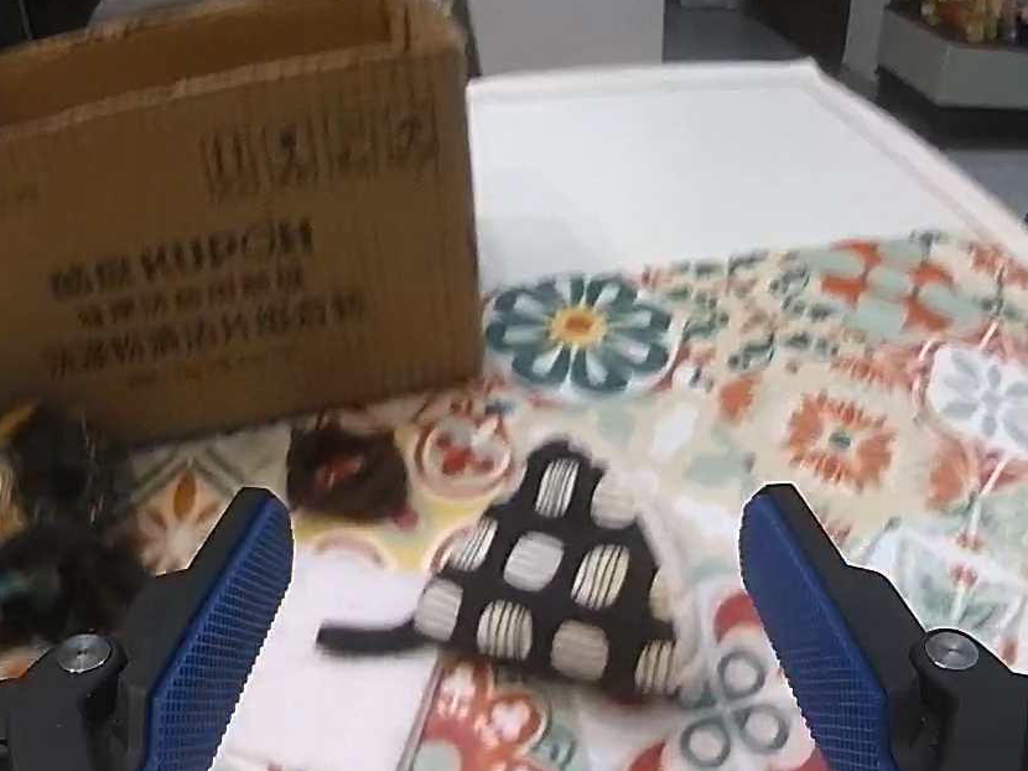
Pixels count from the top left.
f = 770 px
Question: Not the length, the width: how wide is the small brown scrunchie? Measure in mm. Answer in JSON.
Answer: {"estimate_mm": 47}

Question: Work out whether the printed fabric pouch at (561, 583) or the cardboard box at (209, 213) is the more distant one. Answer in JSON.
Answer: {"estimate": "cardboard box"}

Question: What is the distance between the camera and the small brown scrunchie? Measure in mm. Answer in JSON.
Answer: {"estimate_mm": 270}

